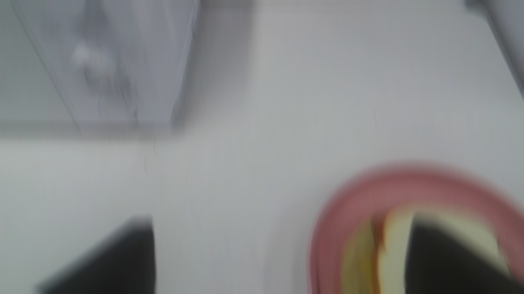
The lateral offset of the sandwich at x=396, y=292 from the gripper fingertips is 8.7 centimetres to the right.
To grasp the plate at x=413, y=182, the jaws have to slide right.
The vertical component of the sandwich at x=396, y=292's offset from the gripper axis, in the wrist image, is 14.8 centimetres down.
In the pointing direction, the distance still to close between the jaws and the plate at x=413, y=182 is 27.5 centimetres.
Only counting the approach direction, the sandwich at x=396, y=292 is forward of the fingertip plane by 15.8 centimetres.
